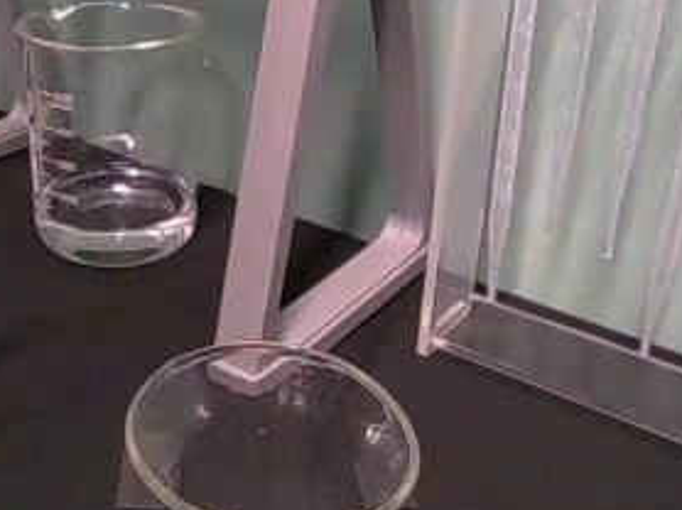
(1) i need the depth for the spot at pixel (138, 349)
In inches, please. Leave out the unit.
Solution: 16.5
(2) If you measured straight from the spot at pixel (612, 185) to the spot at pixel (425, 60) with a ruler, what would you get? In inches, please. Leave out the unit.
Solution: 3.8
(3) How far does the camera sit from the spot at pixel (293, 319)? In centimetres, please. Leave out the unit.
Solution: 42.5
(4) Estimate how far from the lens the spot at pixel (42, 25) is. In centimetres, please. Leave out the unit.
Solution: 47.5
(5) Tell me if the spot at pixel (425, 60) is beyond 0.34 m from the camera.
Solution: Yes.
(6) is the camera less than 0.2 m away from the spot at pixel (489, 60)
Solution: No.
